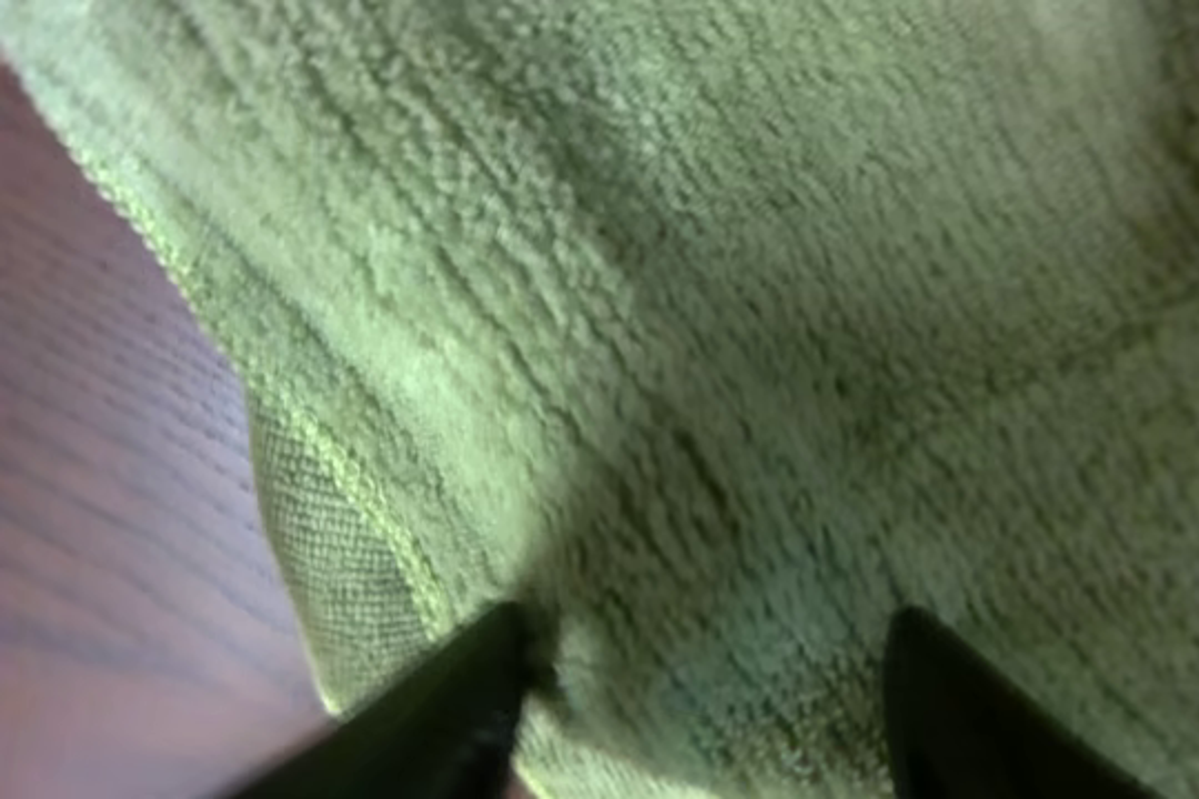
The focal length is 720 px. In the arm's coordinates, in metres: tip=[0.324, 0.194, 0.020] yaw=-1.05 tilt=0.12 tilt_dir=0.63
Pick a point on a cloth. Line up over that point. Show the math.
Cloth: pixel (767, 320)
Going straight down, the gripper lands at: (702, 647)
Error right in the picture ≈ 0.008 m
Error up in the picture ≈ 0.044 m
Picture right, in the arm's axes = (cos(yaw), sin(yaw)) = (cos(-1.05), sin(-1.05)) = (0.498, -0.867)
Picture up, in the arm's axes = (-sin(yaw), cos(yaw)) = (0.867, 0.498)
Move = error right * picture right + error up * picture up = 0.008 * (0.498, -0.867) + 0.044 * (0.867, 0.498) = (0.042, 0.015) m
Goal = tip + move = (0.324, 0.194) + (0.042, 0.015) = (0.366, 0.209) m
Length of the move = sqrt(0.042^2 + 0.015^2) = 0.045 m
Lined up before the move (within 0.02 m)? 0.045 >= 0.02, so no
